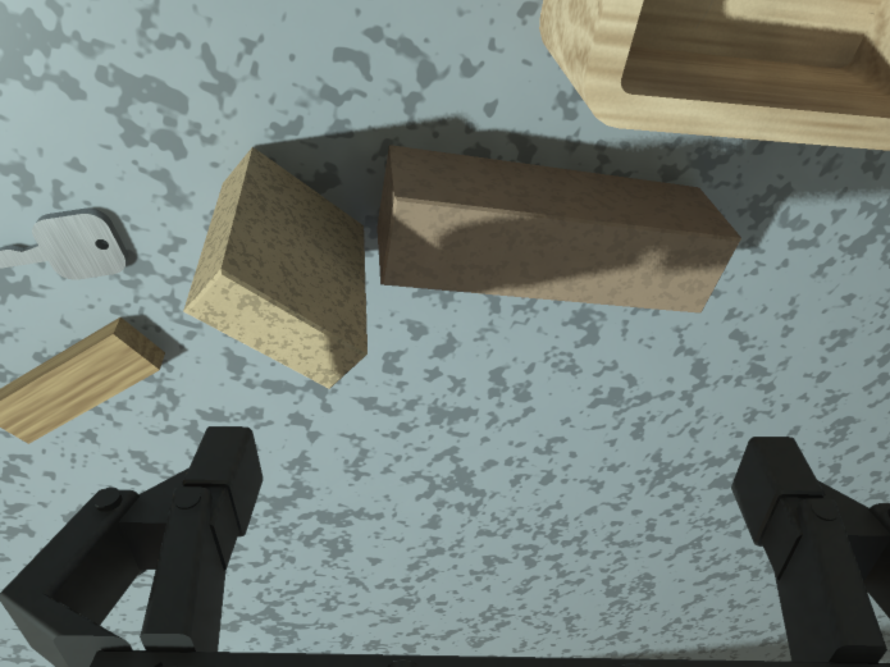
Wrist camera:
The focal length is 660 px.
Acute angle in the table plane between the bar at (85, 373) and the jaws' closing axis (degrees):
30
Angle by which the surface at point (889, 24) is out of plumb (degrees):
0
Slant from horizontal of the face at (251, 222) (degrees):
90
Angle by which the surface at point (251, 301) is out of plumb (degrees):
89
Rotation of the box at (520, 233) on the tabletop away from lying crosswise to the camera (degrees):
11
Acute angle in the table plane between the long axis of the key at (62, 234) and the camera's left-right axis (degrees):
7
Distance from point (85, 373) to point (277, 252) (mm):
111
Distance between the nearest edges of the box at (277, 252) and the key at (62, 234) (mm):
38
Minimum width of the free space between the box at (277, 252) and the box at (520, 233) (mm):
4
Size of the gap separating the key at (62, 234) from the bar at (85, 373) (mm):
19
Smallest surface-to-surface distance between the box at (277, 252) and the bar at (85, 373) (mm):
67
